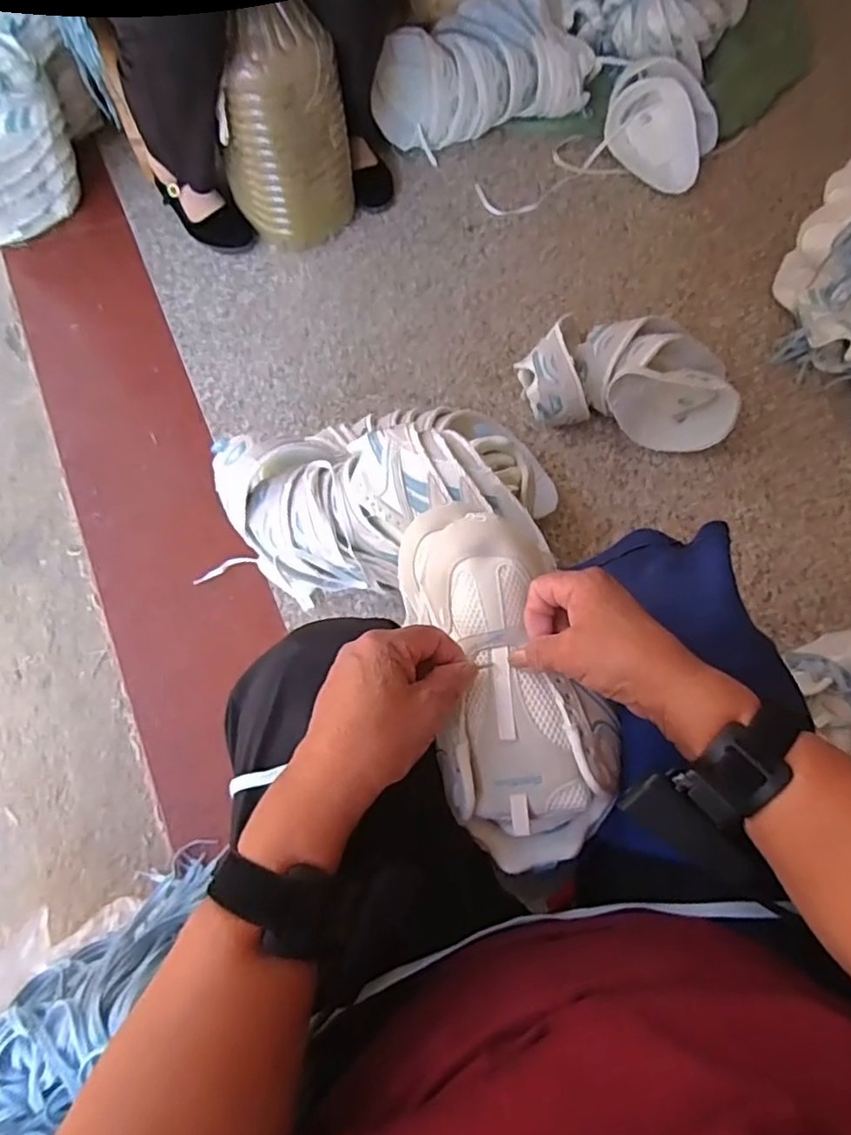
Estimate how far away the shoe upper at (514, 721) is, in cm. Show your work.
Edges: (467, 504), (553, 866)
True span ≈ 24.7 cm
Apparent span = √((553 - 467)² + (866 - 504)²) = 372 px
Focal length ≈ 620 px
Depth = focal length · true span / apparent span = 620 · 24.7 / 372 = 41.2 cm
